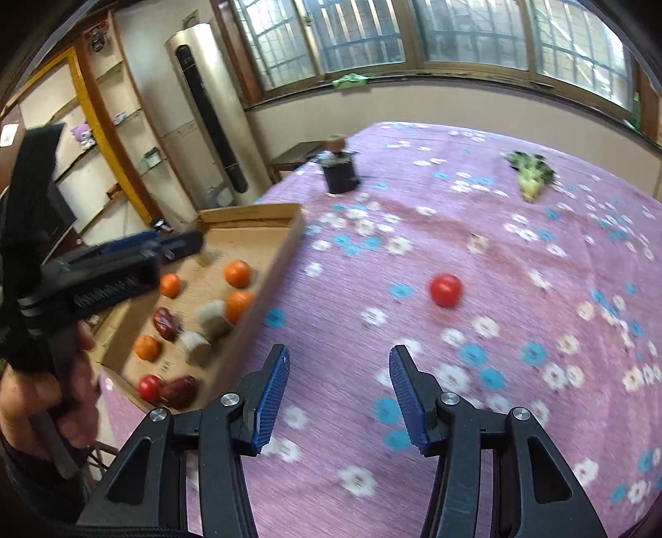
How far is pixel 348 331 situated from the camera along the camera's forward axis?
0.23 metres

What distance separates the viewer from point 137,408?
20.6 centimetres

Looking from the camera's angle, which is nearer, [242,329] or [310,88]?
[242,329]

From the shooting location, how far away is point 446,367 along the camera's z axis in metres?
0.18

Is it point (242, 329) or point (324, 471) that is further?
point (242, 329)

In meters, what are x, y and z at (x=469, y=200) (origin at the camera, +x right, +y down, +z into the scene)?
(0.188, -0.122, 0.315)

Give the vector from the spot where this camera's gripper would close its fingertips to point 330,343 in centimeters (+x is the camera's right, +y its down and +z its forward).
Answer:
(-0.8, 1.6, 9.7)

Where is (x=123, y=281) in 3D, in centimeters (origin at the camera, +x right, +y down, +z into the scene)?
(-10.0, -0.2, 8.8)

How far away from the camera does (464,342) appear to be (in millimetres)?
193

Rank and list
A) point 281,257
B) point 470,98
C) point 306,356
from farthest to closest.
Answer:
1. point 470,98
2. point 281,257
3. point 306,356

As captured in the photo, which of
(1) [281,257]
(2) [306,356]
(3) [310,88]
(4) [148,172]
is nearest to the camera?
(2) [306,356]

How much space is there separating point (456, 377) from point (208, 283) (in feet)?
1.01

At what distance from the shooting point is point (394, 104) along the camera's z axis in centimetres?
108.4

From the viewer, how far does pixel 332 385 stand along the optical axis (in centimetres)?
19.9

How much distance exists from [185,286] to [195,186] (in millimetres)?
1999

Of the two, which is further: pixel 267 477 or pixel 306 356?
pixel 306 356

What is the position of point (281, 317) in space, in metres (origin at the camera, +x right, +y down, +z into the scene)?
(-0.058, 0.033, 0.259)

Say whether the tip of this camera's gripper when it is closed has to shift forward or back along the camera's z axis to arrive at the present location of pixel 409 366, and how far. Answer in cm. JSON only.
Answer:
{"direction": "back", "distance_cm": 3.3}

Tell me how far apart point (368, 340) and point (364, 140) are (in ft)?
1.72

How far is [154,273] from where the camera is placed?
100 millimetres

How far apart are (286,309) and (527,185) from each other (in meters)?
0.39

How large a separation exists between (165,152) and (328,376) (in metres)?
2.05

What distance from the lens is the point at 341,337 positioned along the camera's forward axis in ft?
0.75

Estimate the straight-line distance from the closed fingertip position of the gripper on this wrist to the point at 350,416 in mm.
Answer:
81

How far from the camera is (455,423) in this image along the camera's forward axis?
0.207 feet

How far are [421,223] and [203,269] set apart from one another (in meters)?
0.31

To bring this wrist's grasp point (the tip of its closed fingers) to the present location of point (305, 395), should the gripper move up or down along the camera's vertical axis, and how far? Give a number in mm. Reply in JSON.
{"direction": "down", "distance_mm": 55}
